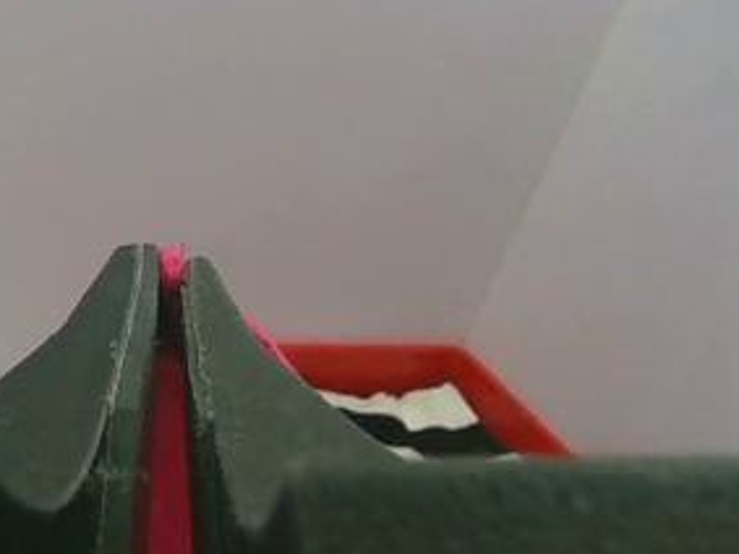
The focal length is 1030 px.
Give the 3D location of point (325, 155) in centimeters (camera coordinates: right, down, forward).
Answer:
(-4.4, -12.0, 101.9)

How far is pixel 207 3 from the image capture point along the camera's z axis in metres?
0.855

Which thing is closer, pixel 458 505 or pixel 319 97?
pixel 458 505

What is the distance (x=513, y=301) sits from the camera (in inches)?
48.29

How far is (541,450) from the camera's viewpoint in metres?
1.176

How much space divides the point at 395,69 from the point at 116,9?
0.304m

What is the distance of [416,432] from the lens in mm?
1150

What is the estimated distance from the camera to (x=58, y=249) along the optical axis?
0.905 m

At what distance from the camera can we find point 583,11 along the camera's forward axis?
43.05 inches

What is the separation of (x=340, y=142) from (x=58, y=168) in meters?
0.291

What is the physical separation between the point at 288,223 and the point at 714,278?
403mm

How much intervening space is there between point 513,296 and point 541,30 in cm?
31.1

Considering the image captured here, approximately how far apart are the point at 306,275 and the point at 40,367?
999mm

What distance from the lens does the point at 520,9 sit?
3.440 feet

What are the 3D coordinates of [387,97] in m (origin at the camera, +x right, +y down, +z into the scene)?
(0.017, -0.177, 1.020)

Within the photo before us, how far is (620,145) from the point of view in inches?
43.99

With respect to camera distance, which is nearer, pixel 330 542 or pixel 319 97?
pixel 330 542

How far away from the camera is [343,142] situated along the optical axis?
3.356ft

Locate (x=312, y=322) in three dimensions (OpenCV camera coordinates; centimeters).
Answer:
(-6.4, 4.8, 113.5)
